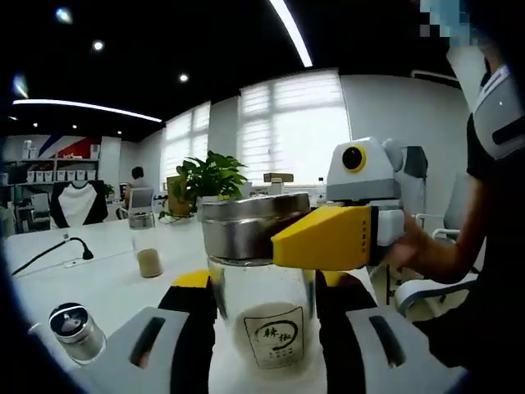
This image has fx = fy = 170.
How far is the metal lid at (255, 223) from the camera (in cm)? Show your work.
Real size: about 2.5 cm
Edge pixels: (253, 198), (259, 257)
Size in pixels = sqrt((259 - 253)^2 + (257 - 198)^2) = 59 px
Distance from the camera = focal length * real size / size in pixels = 170 * 2.5 / 59 = 7.2 cm
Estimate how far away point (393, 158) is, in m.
0.136
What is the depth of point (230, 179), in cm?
85.5
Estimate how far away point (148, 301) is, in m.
0.176
